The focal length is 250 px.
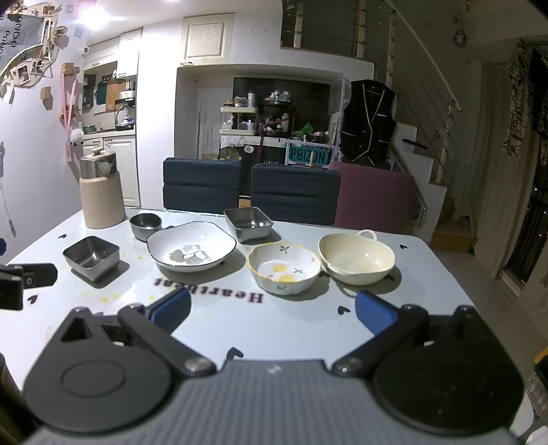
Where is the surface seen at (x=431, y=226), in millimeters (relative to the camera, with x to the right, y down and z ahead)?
(1477, -127, 2235)

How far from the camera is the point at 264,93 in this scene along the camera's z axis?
2069 millimetres

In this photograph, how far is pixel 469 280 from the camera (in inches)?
71.51

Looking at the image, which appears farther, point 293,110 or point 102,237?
point 293,110

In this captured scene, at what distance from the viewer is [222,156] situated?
2.173 m

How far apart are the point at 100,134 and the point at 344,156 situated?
2452mm

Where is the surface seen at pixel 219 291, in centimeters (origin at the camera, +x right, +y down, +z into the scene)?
(-12.5, 10.4, 49.2)

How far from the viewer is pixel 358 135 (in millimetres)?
1881

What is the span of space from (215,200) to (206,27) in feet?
5.348

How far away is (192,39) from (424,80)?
201.6 cm

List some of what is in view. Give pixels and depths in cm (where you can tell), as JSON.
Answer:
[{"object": "cream handled bowl", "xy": [356, 258], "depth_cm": 60.4}, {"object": "yellow-rimmed flowered bowl", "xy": [284, 269], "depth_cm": 57.8}, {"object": "square steel dish", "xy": [92, 255], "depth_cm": 51.0}, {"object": "white leaf-print plate", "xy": [191, 247], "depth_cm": 62.9}, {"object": "steel lid", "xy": [99, 166], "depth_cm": 54.0}, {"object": "round steel bowl", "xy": [146, 224]}]

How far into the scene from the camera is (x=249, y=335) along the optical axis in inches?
15.80

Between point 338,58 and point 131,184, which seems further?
point 131,184

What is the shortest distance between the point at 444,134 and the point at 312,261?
2.179m

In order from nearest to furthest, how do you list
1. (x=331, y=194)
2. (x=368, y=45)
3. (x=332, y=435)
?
(x=332, y=435) → (x=331, y=194) → (x=368, y=45)

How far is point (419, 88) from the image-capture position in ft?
5.626

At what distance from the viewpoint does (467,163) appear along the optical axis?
2029 mm

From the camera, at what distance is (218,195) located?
112.2 cm
